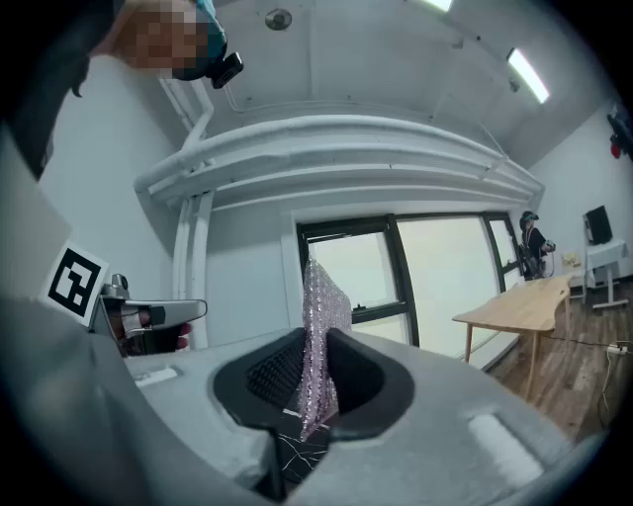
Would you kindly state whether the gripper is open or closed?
The gripper is closed on a sparkly, pinkish item.
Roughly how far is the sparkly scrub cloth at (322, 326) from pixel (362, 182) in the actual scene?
1.347 m.
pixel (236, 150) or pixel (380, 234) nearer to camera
Pixel (236, 150).
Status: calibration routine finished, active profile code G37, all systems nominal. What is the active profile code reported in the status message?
The active profile code reported is G37.
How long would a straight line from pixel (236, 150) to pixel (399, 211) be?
1.489 m.
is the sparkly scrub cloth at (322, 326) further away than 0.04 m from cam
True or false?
True.
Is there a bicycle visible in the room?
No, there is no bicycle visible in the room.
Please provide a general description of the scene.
The photo shows an indoor room with white walls, large pipes running below the ceiling, and dark-framed windows. A gripper in the foreground has a sparkly, pinkish item between its black jaws, while a light wooden table stands on a wood-patterned floor to the right. People wearing headgear are partly visible at the upper left and in the background on the right.
